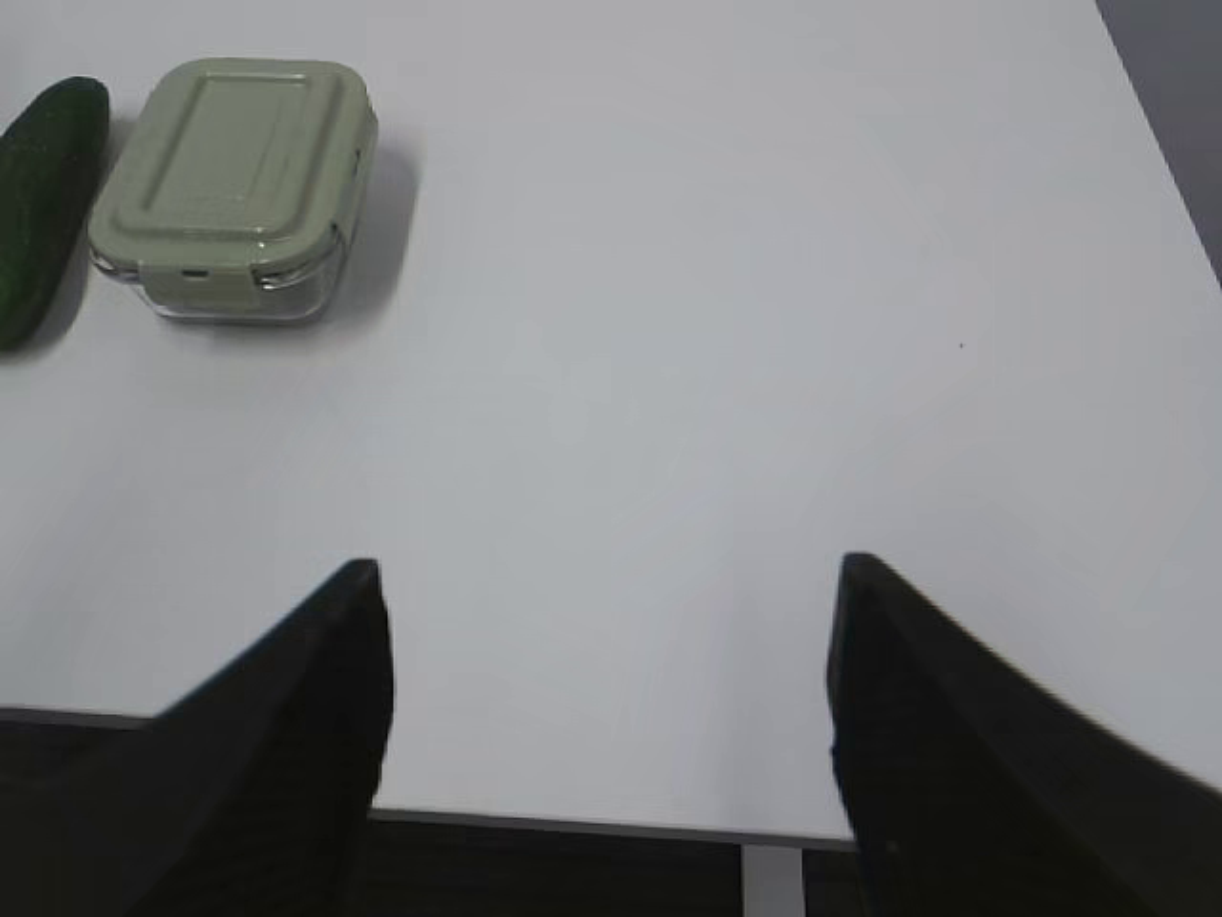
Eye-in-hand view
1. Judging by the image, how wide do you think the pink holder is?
I'd need a view that shows the pink holder, and this one doesn't.
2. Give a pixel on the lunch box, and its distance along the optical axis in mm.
239,186, 413 mm
